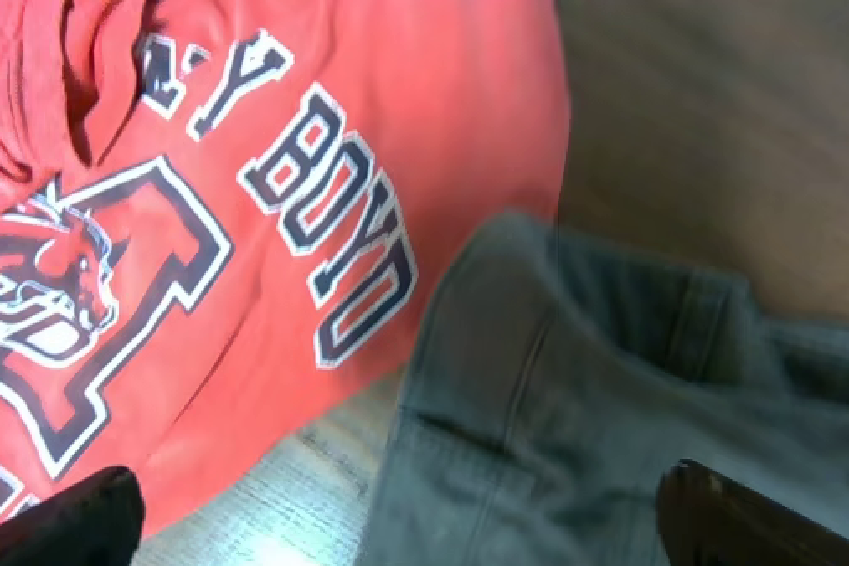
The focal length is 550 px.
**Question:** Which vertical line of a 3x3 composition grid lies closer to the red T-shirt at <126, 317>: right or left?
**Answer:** left

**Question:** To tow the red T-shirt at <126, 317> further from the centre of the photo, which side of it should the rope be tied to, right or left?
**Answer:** left

